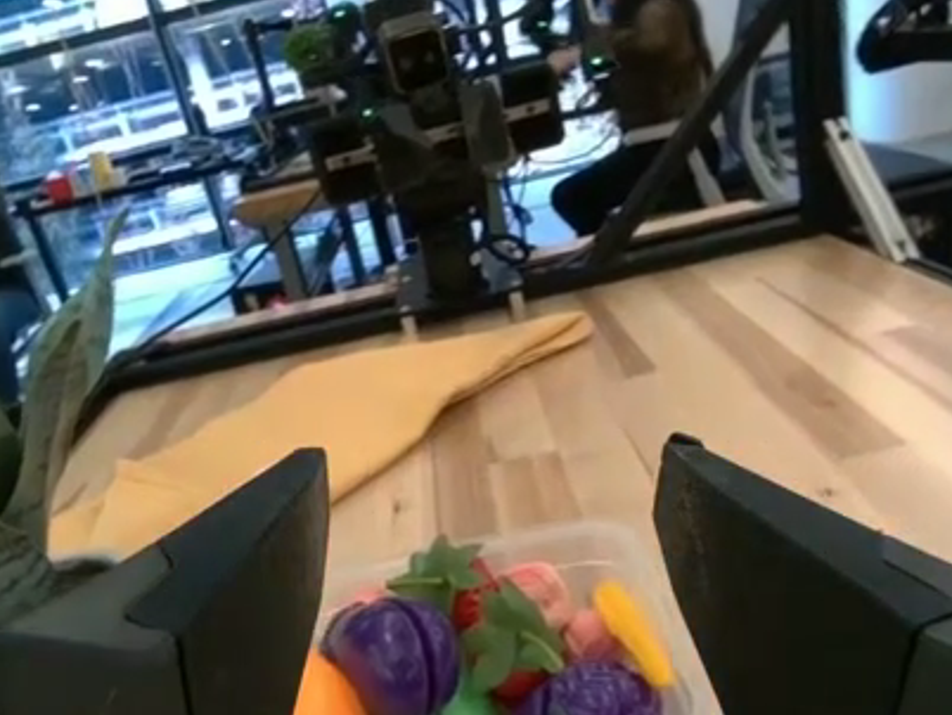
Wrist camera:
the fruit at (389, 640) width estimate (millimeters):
35
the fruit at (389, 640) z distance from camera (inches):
9.5
